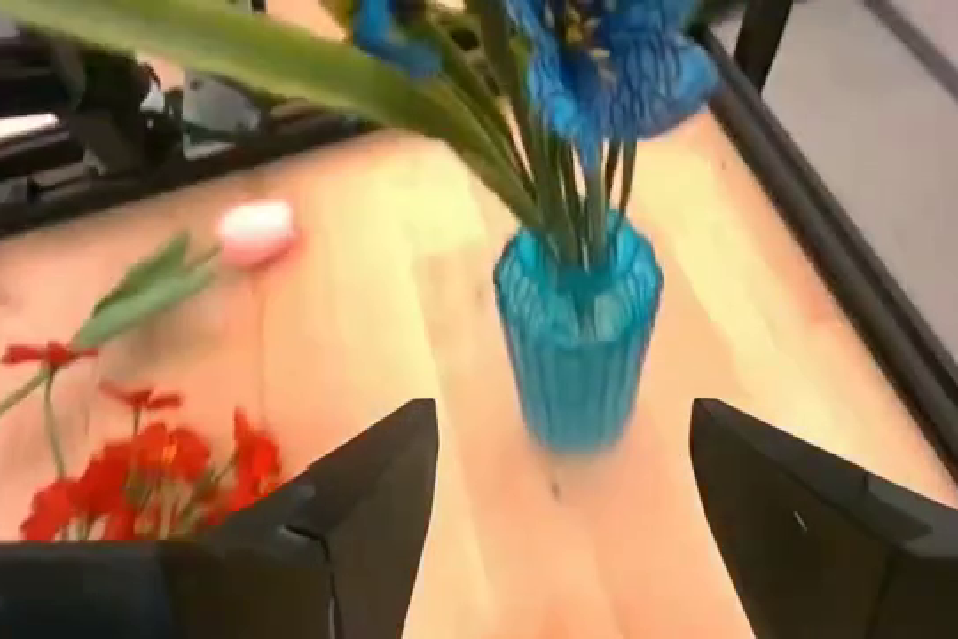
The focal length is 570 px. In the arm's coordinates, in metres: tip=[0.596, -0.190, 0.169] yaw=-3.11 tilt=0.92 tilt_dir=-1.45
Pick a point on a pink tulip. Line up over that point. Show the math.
Pink tulip: pixel (254, 224)
Going straight down, the gripper lands at: (578, 561)
Gap right in the picture ~ -0.173 m
Gap up in the picture ~ 0.177 m
Picture right, in the arm's axes = (cos(yaw), sin(yaw)) = (cos(-3.11), sin(-3.11)) = (-1.000, -0.032)
Picture up, in the arm's axes = (-sin(yaw), cos(yaw)) = (0.032, -1.000)
Move = gap right * picture right + gap up * picture up = -0.173 * (-1.000, -0.032) + 0.177 * (0.032, -1.000) = (0.179, -0.171) m
Goal = tip + move = (0.596, -0.190) + (0.179, -0.171) = (0.775, -0.361) m
Length of the move = sqrt(0.179**2 + (-0.171)**2) = 0.248 m
Already lined up (within 0.02 m)? 0.248 >= 0.02, so no
